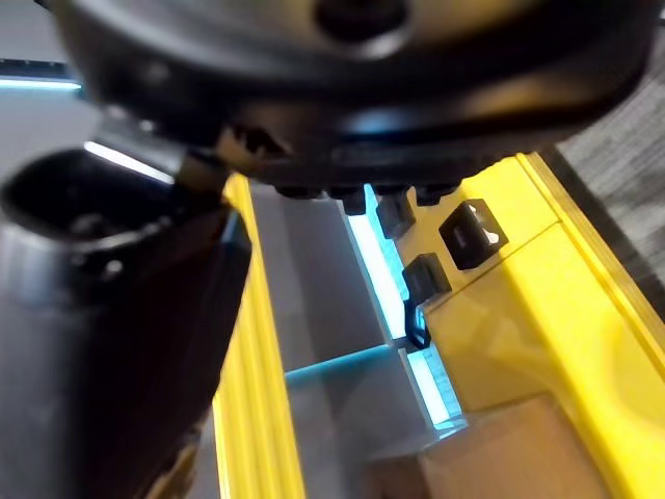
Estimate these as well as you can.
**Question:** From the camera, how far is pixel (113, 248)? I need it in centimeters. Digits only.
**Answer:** 4.5

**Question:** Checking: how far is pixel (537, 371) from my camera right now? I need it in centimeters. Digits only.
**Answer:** 56.0

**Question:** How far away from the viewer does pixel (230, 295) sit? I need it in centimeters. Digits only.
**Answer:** 7.0

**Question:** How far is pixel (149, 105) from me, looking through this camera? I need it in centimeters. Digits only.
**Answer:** 5.3

